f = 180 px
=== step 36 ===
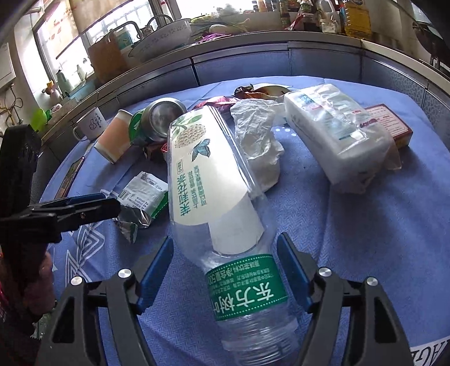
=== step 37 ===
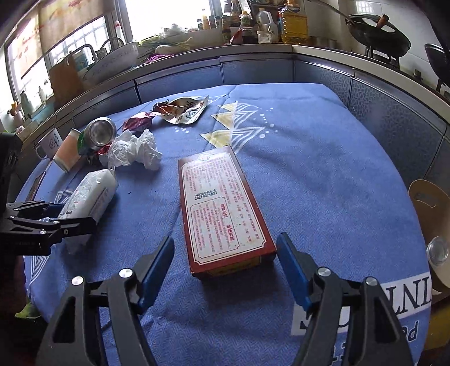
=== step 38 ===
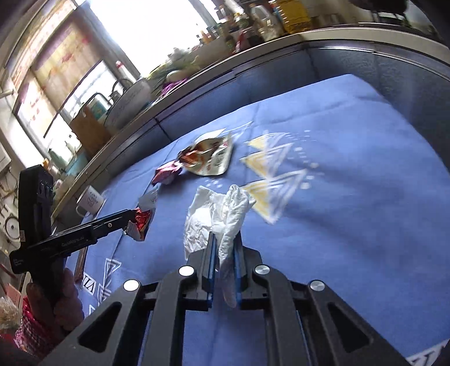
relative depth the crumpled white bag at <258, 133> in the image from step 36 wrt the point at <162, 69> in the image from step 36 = -40.4 cm
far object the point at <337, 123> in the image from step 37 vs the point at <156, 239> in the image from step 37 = The point at <337, 123> in the image from step 37
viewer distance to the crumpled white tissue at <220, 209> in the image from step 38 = 13.3 cm
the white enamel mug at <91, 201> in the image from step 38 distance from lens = 51.8 cm
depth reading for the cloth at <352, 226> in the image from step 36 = 11.3 cm
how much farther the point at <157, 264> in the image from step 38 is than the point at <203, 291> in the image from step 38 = 14.5 cm
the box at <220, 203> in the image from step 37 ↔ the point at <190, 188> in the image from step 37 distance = 3.4 cm
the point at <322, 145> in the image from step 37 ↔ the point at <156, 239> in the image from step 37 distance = 20.4 cm
